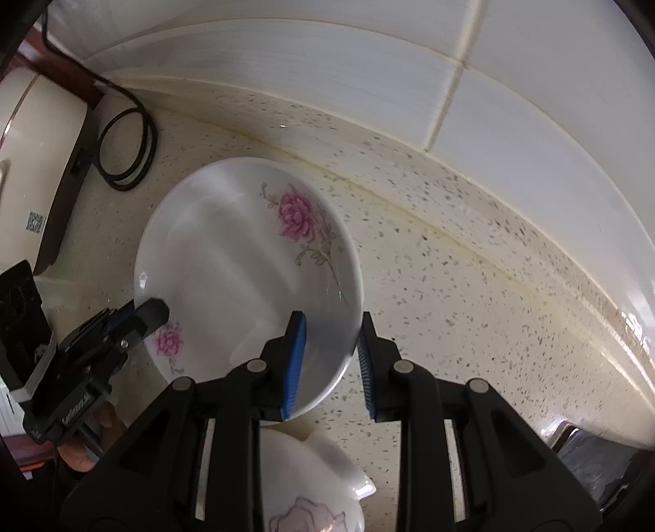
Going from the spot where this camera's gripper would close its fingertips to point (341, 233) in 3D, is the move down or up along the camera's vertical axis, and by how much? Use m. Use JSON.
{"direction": "up", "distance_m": 0.047}

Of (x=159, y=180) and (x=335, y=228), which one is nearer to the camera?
(x=335, y=228)

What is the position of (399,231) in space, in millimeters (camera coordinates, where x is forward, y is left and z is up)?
(120, -33, 13)

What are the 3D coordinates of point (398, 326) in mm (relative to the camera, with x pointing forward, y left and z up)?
(115, -32, -33)

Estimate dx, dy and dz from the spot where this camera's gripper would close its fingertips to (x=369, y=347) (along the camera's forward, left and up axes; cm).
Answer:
(-4.1, -1.3, 0.3)

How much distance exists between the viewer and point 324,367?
0.108m

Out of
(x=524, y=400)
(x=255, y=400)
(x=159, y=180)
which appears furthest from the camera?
(x=159, y=180)

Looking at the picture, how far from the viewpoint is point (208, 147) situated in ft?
0.464

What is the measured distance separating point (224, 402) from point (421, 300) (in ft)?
0.315

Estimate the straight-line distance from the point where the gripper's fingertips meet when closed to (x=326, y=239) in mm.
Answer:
47

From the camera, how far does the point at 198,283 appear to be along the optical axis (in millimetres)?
137

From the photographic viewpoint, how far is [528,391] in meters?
0.100

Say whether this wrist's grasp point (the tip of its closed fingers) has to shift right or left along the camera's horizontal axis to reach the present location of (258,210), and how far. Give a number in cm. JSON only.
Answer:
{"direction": "left", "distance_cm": 4.1}

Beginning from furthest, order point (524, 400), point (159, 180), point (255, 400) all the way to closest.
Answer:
point (159, 180) → point (524, 400) → point (255, 400)

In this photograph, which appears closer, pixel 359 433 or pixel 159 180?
pixel 359 433

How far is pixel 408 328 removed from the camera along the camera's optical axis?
0.115 meters

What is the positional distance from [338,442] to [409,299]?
89 millimetres

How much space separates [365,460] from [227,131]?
0.715 feet

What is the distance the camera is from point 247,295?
13.0 centimetres

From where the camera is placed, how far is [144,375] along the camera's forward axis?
131 mm

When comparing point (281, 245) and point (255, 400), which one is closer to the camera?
point (255, 400)

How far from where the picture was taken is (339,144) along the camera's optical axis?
0.110m

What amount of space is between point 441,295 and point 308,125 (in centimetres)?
10.5

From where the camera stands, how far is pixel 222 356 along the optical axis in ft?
0.406

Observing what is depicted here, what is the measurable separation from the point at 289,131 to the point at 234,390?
0.118 m

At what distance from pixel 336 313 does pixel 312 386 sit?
3.7 cm

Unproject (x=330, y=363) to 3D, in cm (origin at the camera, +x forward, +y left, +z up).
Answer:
(10.7, 0.1, -4.8)
